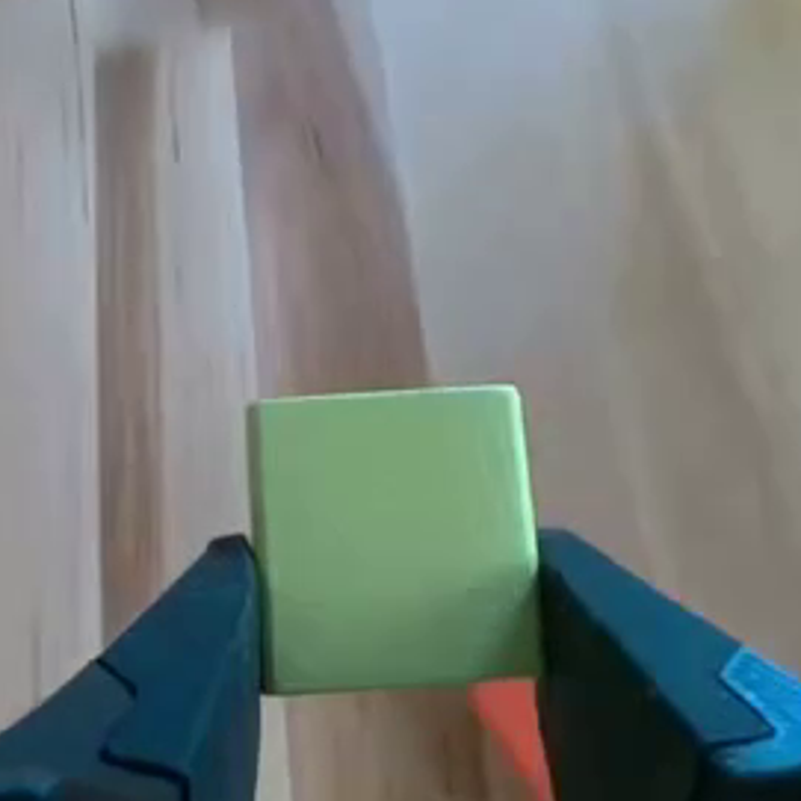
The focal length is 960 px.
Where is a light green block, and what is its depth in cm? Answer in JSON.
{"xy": [391, 503], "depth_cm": 9.9}
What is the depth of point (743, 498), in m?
0.226
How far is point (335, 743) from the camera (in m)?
0.224
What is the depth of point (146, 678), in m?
0.071
